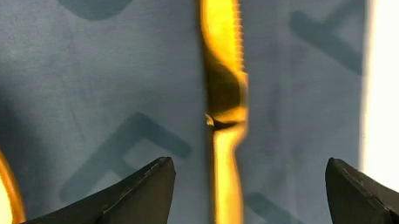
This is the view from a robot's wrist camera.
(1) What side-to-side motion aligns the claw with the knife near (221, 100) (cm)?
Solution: 1.3 centimetres left
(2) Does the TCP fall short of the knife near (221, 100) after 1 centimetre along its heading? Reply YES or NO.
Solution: YES
